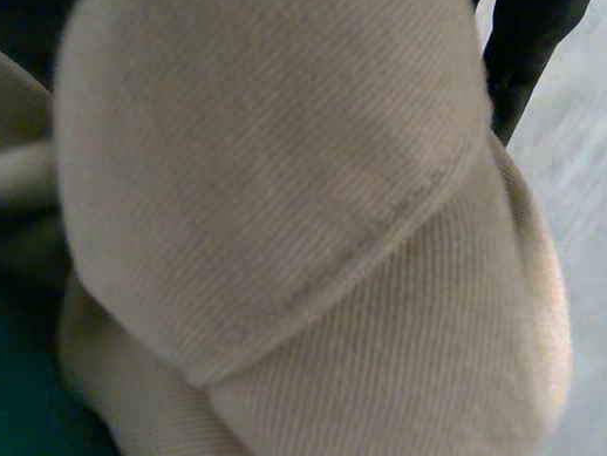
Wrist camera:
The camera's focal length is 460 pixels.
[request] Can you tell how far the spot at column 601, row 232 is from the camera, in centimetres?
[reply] 50.4
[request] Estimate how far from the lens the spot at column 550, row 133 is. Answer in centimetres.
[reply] 51.8
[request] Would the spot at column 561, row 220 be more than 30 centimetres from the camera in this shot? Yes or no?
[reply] Yes
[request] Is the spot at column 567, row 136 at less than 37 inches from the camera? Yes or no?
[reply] Yes
